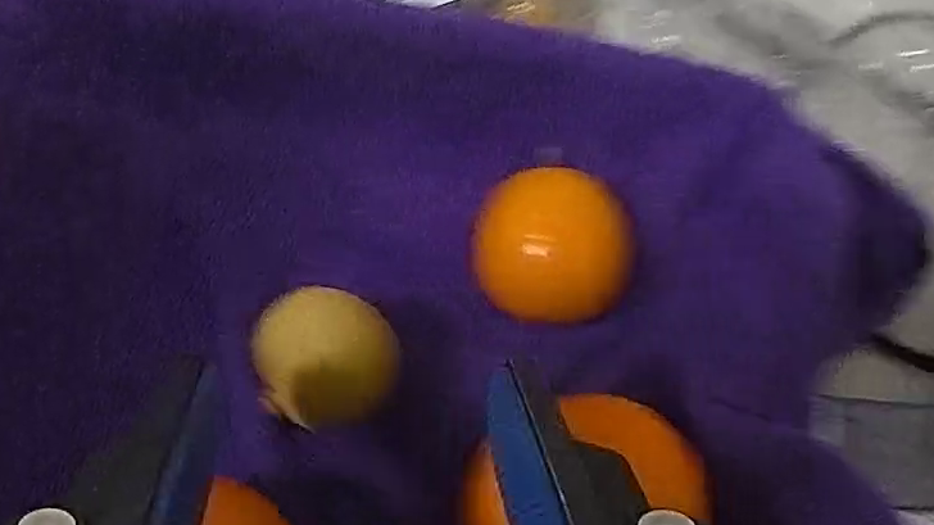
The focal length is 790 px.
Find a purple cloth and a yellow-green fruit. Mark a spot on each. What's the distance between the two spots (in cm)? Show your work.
Purple cloth: pixel (110, 126), depth ≈ 20.3 cm
Yellow-green fruit: pixel (326, 356), depth ≈ 14.6 cm
Offset across the image ≈ 7.6 cm
Depth offset = 20.3 - 14.6 = 5.7 cm
Total distance = √(offset across the image² + depth offset²) = √(7.6² + 5.7²) = 9.5 cm
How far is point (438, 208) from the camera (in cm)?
18.4
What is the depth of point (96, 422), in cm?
15.8
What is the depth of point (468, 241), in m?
0.179
